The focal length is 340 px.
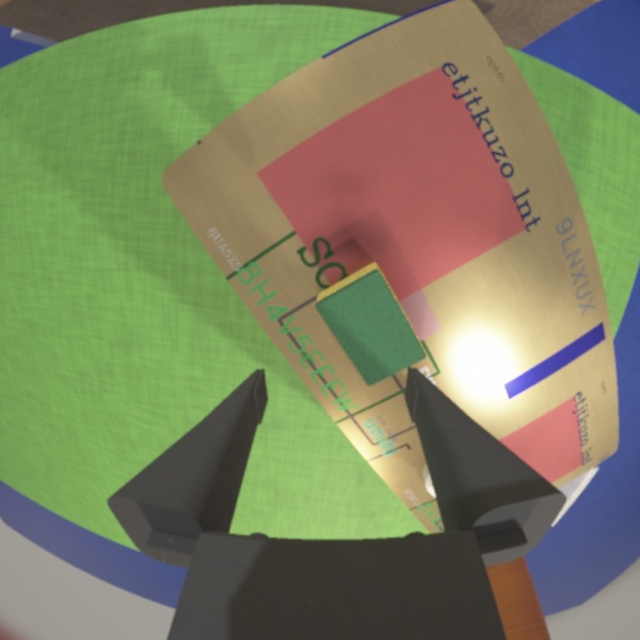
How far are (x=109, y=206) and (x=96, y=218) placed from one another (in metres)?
0.022

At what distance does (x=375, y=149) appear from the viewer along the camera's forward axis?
236mm

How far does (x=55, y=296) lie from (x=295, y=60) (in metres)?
0.349

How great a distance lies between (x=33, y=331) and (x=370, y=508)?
1.637ft

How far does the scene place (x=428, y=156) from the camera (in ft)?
0.766

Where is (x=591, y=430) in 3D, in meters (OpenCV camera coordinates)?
(0.354, 0.145, 0.327)

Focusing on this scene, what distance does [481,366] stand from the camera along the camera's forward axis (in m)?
0.301

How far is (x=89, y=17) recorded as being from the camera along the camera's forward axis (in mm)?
428

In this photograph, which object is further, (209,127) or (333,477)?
(333,477)

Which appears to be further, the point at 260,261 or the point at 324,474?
the point at 324,474

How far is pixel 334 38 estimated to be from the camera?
0.201m

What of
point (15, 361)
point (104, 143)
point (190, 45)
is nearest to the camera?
point (190, 45)

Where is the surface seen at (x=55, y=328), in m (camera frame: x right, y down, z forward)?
(-0.321, 0.011, 0.325)

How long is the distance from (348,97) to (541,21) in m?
0.533

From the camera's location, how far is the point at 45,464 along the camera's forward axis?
0.450 metres

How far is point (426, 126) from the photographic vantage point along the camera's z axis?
0.736ft

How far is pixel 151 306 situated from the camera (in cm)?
30.3

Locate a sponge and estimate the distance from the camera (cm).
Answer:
[370,324], 26.2 cm
